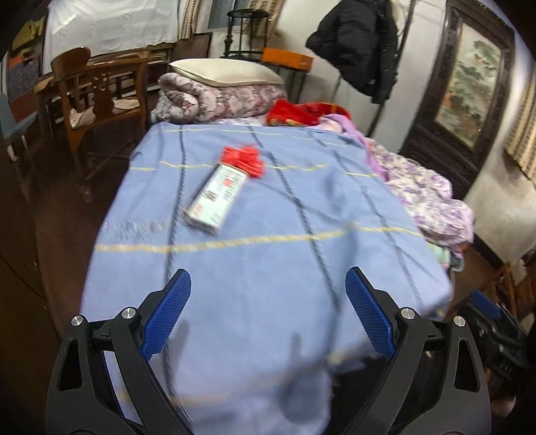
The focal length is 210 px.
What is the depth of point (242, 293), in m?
0.181
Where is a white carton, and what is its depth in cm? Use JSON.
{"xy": [216, 197], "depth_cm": 23.8}
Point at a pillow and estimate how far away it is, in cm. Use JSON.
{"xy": [227, 75], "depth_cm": 89.1}
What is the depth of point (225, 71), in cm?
88.9
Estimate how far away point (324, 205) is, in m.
0.295
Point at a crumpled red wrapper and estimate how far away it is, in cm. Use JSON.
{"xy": [244, 159], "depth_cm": 30.2}
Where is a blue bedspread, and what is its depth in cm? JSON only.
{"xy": [268, 254], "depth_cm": 21.9}
